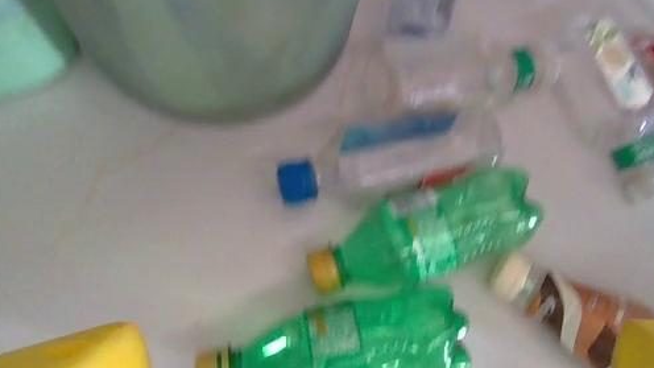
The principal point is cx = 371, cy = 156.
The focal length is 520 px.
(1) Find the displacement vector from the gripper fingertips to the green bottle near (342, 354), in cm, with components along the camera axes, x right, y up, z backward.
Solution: (-1.8, -7.5, -19.4)
